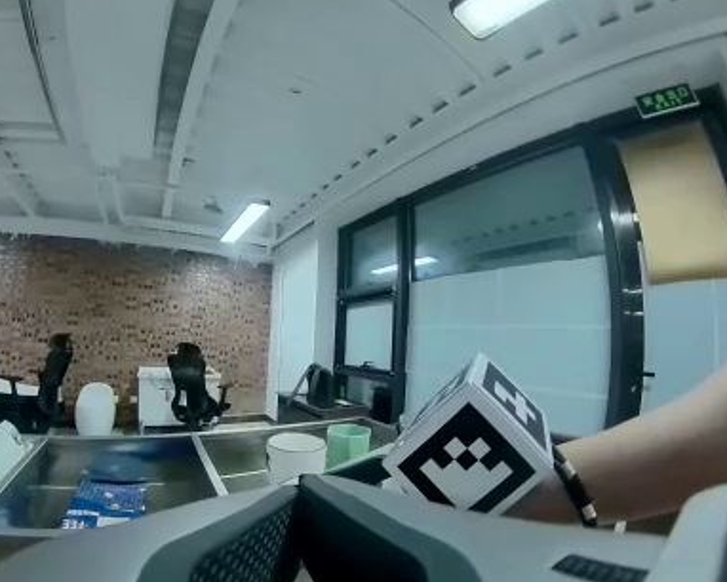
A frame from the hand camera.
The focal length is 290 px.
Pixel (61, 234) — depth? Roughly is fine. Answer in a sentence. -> The camera is 2.4 m from pixel (61, 234).
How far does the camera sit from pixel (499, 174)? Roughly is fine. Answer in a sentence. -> That's 2.2 m.
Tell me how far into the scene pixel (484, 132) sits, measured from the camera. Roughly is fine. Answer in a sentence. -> It's about 2.0 m away.
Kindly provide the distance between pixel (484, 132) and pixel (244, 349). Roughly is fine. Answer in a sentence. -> They're about 3.8 m apart.
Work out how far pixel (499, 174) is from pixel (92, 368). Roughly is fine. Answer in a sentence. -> That's roughly 4.7 m.
